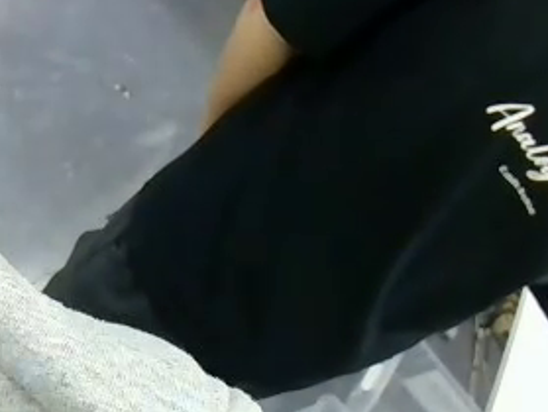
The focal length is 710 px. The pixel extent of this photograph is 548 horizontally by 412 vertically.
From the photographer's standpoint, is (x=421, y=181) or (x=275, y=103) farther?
(x=275, y=103)

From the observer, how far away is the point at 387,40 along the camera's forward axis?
21.03 inches

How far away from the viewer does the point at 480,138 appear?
19.99 inches

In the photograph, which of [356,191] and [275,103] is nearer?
[356,191]

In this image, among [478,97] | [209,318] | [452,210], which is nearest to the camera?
[478,97]

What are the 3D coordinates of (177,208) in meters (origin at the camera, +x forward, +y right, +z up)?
(0.753, -0.101, -0.002)

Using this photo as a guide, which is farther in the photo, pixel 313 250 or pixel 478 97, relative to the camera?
pixel 313 250

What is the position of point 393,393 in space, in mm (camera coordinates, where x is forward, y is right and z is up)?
(1996, 352, -531)

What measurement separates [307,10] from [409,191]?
0.161 metres

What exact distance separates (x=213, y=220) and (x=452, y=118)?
28.5 centimetres

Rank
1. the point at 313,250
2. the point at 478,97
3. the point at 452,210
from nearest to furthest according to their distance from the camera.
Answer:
1. the point at 478,97
2. the point at 452,210
3. the point at 313,250

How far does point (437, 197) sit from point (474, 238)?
4.8 cm

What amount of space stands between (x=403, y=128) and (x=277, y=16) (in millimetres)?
136

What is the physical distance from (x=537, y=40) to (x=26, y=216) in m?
1.383

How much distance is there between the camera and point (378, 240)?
593mm

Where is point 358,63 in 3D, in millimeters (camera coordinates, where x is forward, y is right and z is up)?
(558, 67, 113)

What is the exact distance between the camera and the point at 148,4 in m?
2.102

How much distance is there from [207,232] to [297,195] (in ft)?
0.441

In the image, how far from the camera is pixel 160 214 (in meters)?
0.784

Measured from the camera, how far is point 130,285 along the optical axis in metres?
0.836

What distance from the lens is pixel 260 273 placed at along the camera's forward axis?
688 mm

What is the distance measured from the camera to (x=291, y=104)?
617mm

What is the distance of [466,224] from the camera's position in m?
0.549
